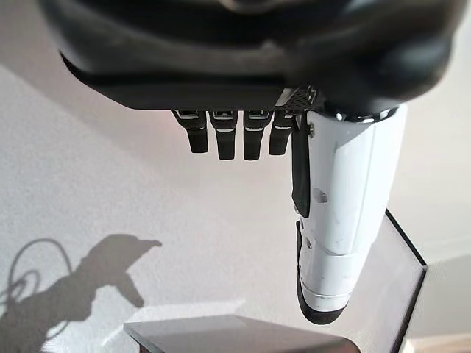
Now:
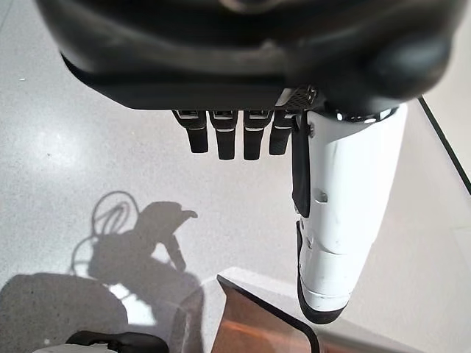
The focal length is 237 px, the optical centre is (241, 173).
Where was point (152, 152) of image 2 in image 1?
[8, 199]
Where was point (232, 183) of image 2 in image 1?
[130, 212]
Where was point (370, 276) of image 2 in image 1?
[290, 266]
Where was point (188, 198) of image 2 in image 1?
[71, 244]
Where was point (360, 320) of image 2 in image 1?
[288, 311]
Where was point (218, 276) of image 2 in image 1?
[126, 324]
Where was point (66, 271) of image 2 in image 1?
out of view
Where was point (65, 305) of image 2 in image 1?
out of view
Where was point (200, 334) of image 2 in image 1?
out of view
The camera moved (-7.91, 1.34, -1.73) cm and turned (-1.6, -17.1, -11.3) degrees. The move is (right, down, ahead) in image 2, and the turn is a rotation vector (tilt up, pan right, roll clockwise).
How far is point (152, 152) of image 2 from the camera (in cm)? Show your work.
Match in image 1: (8, 199)
Lens distortion: small
With the camera's turn undone = (8, 199) rotated by (1.6, 17.1, 11.3) degrees = (118, 157)
Shift in x = 118 − 152 = -34 px
Pixels from centre = 118 − 241 = -123 px
Depth = (focal length × move right − pixels from centre × move ahead) ÷ shift = (237 × (-7.91) − (-123) × (-1.73)) ÷ (-34) = (-1874.67 − 212.79) ÷ (-34) = -2087.46 ÷ (-34) = 61.4 cm
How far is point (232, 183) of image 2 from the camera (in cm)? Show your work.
Match in image 1: (130, 212)
Lens distortion: small
With the camera's turn undone = (130, 212) rotated by (1.6, 17.1, 11.3) degrees = (203, 188)
Shift in x = 203 − 232 = -29 px
Pixels from centre = 203 − 241 = -38 px
Depth = (focal length × move right − pixels from centre × move ahead) ÷ shift = (237 × (-7.91) − (-38) × (-1.73)) ÷ (-29) = (-1874.67 − 65.74) ÷ (-29) = -1940.41 ÷ (-29) = 66.9 cm
